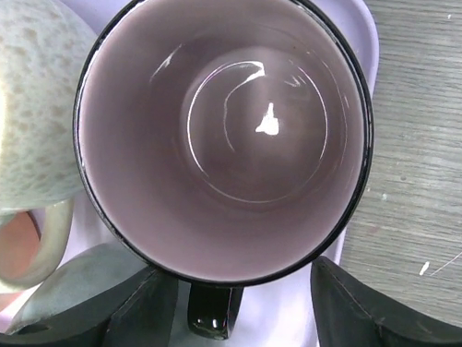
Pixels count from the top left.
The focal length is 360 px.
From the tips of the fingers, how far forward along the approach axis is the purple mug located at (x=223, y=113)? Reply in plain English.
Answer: Projected onto the approach axis, the distance from the fingertips to the purple mug located at (x=223, y=113) comes to 64 mm.
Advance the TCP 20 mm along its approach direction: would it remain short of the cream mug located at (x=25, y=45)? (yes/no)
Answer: yes
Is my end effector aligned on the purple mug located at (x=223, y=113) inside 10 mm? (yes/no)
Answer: no
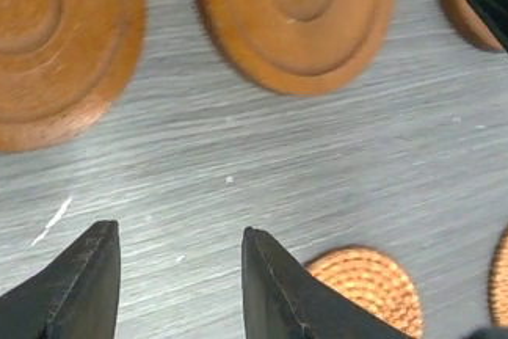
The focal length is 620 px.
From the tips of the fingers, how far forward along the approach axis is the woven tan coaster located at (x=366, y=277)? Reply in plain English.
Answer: Projected onto the approach axis, the distance from the fingertips to the woven tan coaster located at (x=366, y=277) comes to 77 mm.
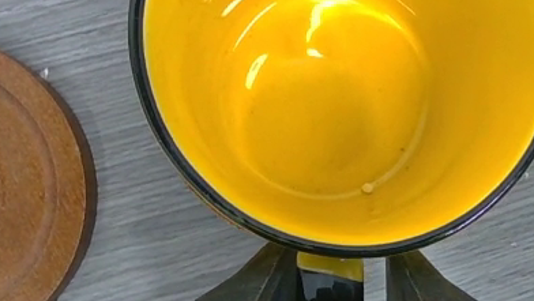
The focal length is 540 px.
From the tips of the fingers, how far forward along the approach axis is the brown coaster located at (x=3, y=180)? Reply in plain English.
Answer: Projected onto the approach axis, the distance from the fingertips to the brown coaster located at (x=3, y=180) comes to 31 mm.
